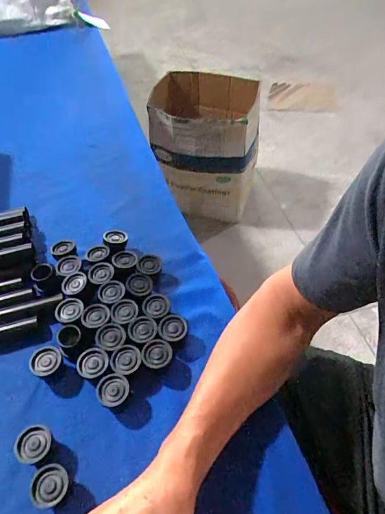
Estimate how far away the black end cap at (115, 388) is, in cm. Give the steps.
Edges: (112, 373), (112, 408)
True size ≈ 4.0 cm
Size in pixels = 408 - 373 = 35 px
Focal length ≈ 360 px
Distance from the camera = focal length × true size / size in pixels = 360 × 4.0 / 35 = 41.1 cm
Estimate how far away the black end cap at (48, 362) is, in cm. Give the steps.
Edges: (29, 362), (62, 362)
True size ≈ 4.0 cm
Size in pixels = 62 - 29 = 33 px
Distance from the camera = focal length × true size / size in pixels = 360 × 4.0 / 33 = 43.6 cm
